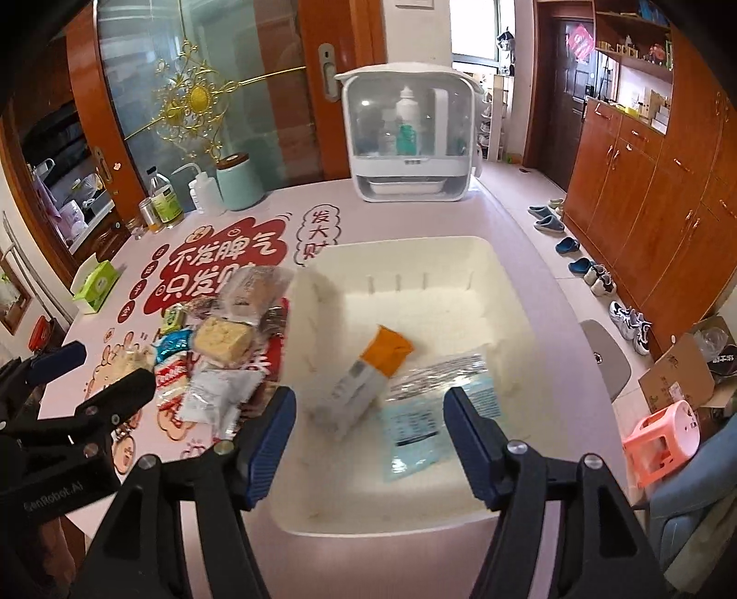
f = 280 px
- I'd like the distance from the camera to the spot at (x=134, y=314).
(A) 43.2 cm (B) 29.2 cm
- (A)
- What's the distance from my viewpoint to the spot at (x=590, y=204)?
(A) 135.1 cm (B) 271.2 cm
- (A)
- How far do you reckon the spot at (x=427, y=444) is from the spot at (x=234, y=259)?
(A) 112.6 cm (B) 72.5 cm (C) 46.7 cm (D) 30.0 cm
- (C)
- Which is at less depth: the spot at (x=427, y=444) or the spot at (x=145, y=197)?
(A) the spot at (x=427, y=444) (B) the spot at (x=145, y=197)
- (A)
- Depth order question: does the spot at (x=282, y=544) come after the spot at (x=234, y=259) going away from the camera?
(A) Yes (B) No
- (B)
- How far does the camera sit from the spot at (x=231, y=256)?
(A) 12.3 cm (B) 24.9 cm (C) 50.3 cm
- (C)
